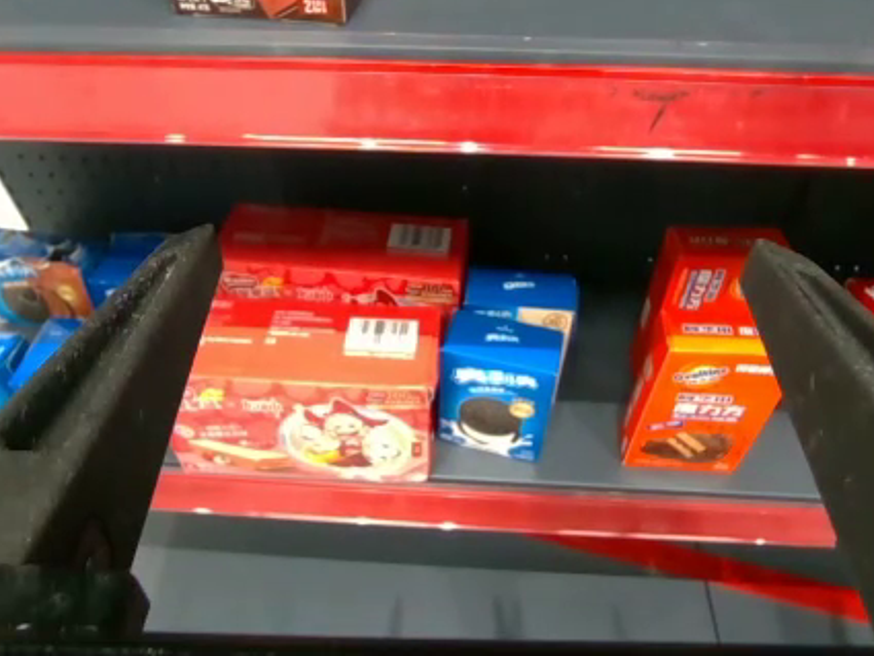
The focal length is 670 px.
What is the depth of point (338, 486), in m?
0.627
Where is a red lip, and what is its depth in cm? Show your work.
Pixel: (449, 101)
Endpoints: (426, 151), (429, 65)
Size in the image = sqrt((429 - 426)^2 + (151 - 65)^2) = 86 px
Actual size: about 3.9 cm
Distance = focal length * actual size / size in the image = 670 * 3.9 / 86 = 30.4 cm
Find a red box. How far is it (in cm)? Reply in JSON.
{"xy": [317, 360], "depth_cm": 53.0}
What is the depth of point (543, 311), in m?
0.591
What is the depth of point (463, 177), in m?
0.712
